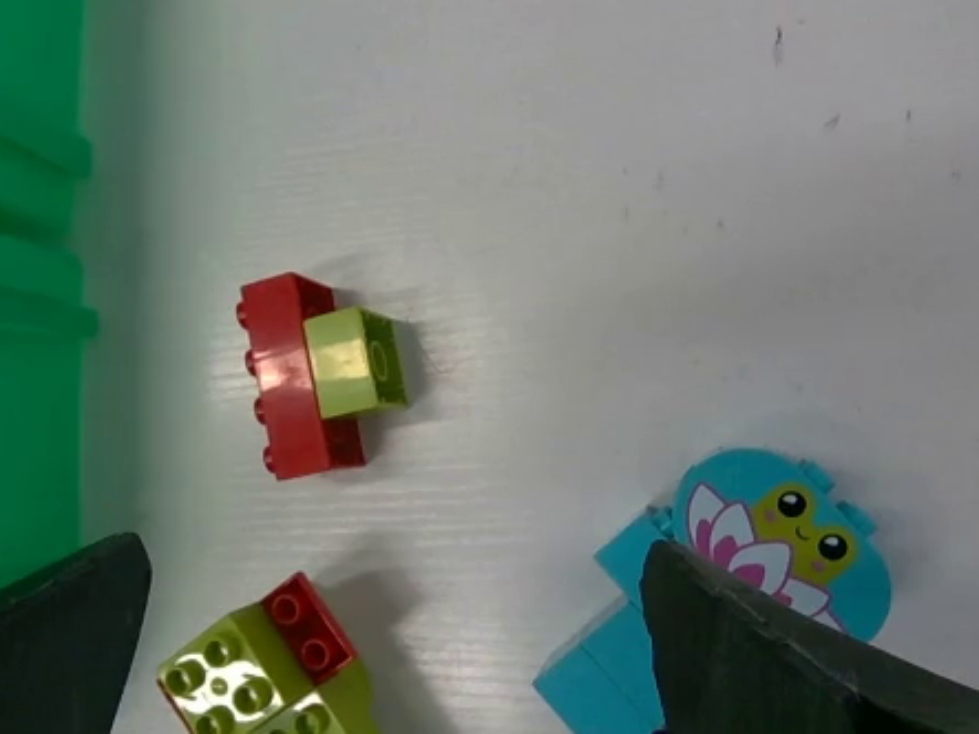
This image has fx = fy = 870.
### Horizontally speaking, does the yellow-green lego at x=235, y=677 need to move left or right to be in the middle of the image?
Right

### Which side of the red lego at x=308, y=443 are the gripper jaws on in the image, right or left?
Right

### After the gripper moves 14 mm in its pointing direction, are the fingertips beyond the point level with the yellow-green lego at x=235, y=677? Reply YES or NO.
NO

### Is advancing the gripper 50 mm enough to take its fingertips past the red lego at x=308, y=443? Reply YES or NO.
NO

